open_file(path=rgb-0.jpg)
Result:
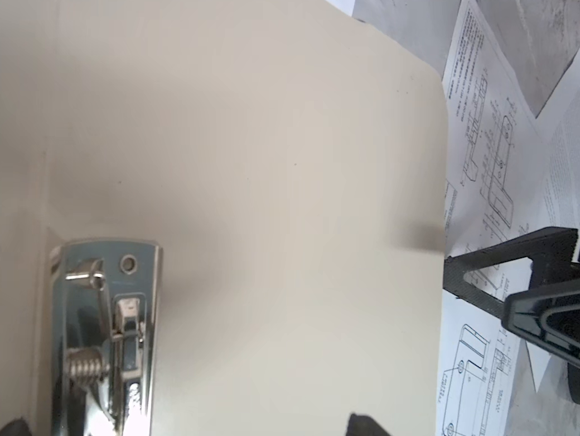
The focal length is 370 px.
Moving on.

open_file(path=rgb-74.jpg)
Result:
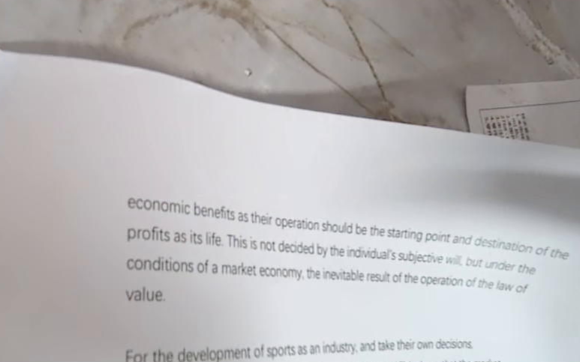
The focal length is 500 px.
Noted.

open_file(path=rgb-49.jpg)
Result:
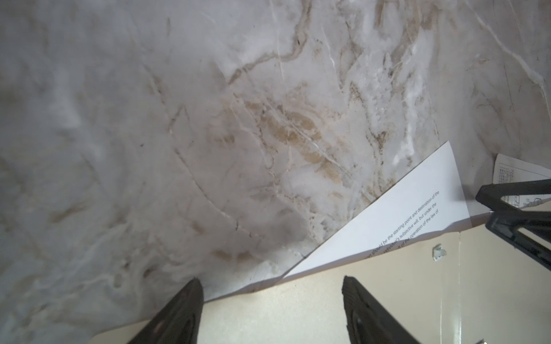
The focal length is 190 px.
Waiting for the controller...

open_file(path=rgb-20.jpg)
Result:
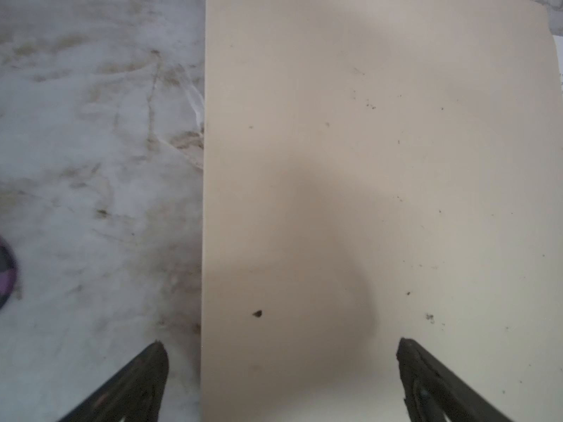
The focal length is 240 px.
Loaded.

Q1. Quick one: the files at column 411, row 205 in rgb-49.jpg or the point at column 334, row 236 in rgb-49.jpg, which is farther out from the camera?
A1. The files at column 411, row 205 in rgb-49.jpg

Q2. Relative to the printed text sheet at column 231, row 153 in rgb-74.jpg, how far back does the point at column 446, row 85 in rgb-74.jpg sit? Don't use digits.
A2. Seven centimetres

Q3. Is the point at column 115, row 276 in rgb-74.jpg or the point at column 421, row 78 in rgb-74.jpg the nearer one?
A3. The point at column 115, row 276 in rgb-74.jpg

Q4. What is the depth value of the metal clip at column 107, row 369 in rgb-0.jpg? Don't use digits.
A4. Ten centimetres

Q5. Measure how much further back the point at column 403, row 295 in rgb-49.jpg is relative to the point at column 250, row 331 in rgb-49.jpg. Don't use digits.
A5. Four centimetres

